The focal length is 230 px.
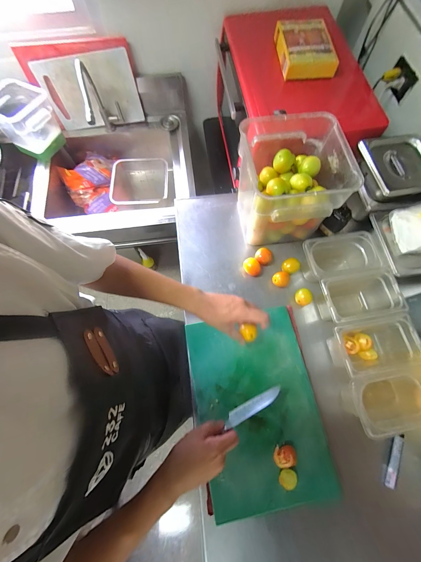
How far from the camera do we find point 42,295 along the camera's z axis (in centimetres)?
25.5

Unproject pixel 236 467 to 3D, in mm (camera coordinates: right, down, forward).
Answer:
(52, 379, 470)

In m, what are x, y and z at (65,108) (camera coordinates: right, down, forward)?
(-0.587, -0.695, 0.934)

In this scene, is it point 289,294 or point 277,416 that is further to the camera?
point 289,294

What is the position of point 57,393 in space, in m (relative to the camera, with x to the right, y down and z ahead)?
(-0.156, 0.114, 0.235)

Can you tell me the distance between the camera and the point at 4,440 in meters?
0.180

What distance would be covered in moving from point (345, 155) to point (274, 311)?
37.5 cm

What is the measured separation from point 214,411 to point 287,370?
0.187m

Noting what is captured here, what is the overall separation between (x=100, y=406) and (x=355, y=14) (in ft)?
4.909

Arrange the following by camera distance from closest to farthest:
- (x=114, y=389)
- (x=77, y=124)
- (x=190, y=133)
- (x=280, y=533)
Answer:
(x=114, y=389) < (x=280, y=533) < (x=77, y=124) < (x=190, y=133)

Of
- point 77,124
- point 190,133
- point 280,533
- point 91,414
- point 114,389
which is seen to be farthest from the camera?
point 190,133

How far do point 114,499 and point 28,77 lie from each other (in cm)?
131.1

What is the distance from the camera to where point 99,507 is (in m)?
0.298

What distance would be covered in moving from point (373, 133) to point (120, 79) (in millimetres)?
909

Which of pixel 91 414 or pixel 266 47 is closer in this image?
pixel 91 414

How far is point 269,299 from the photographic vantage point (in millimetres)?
632

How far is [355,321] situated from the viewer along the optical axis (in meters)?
0.490

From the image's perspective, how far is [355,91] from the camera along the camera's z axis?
90.2 centimetres

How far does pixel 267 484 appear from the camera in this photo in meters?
0.461

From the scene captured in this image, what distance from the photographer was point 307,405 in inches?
19.87

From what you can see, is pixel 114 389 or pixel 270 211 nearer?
pixel 114 389

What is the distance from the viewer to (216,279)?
2.075 feet

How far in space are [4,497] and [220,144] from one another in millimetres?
1362
